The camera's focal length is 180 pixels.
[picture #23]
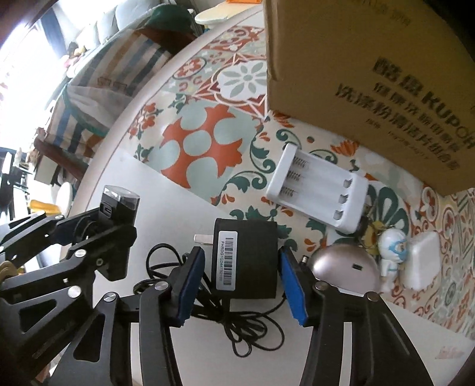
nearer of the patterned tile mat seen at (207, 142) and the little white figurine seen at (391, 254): the little white figurine
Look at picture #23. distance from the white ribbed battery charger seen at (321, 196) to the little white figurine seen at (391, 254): 0.077 m
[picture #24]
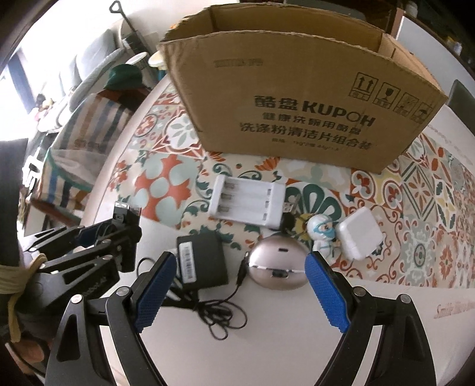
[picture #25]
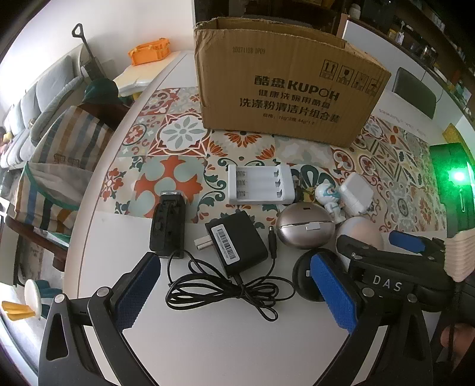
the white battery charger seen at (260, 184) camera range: 0.212 m
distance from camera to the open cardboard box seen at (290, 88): 0.175 m
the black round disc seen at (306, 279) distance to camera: 0.148 m
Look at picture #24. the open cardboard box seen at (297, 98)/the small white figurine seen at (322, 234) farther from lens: the small white figurine
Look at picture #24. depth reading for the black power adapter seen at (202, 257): 0.159 m
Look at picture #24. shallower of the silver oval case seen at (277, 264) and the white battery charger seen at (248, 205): the silver oval case
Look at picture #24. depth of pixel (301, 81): 0.099 m
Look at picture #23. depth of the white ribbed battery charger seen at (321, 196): 0.132 m
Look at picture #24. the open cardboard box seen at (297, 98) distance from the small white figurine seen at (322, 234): 0.120 m
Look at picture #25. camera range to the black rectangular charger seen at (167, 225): 0.157 m
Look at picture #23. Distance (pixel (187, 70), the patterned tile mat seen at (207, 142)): 0.132 m
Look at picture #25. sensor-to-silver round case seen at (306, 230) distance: 0.164 m
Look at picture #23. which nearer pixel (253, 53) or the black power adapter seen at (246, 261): the black power adapter seen at (246, 261)
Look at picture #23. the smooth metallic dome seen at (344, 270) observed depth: 0.100 m
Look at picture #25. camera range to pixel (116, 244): 0.181 m
